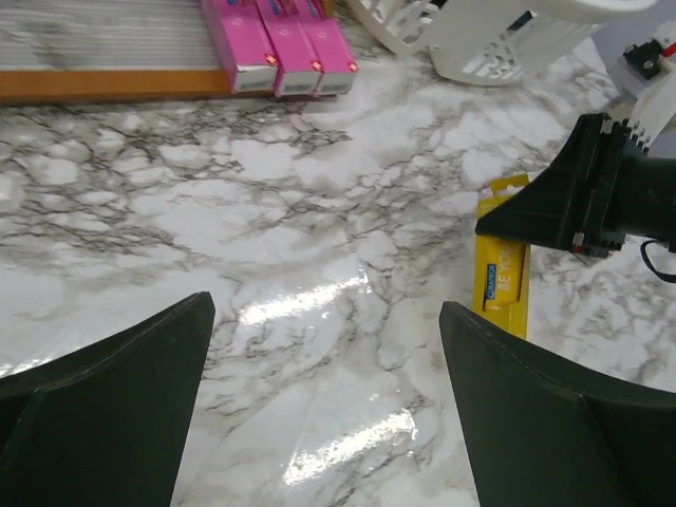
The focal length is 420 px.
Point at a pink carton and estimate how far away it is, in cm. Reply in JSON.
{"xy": [245, 50], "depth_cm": 33.1}
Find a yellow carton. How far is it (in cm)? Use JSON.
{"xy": [501, 261], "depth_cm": 35.2}
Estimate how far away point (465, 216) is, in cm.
45.7
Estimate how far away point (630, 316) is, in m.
0.524
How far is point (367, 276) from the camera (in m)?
0.382
